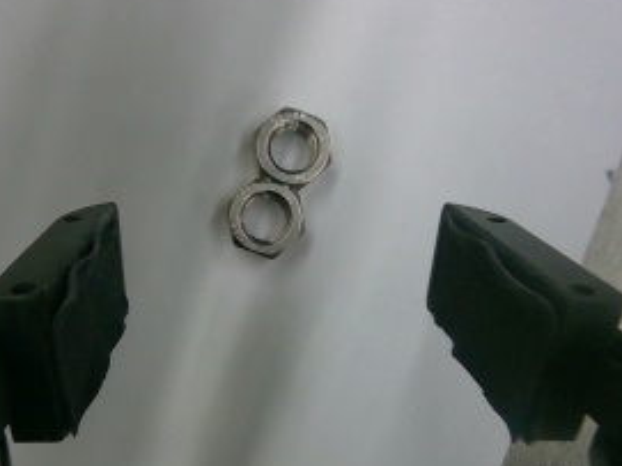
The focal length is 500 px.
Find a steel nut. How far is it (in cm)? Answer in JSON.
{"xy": [265, 246], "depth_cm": 14.2}
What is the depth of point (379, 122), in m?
0.152
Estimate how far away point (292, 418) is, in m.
0.155
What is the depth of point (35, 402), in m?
0.078
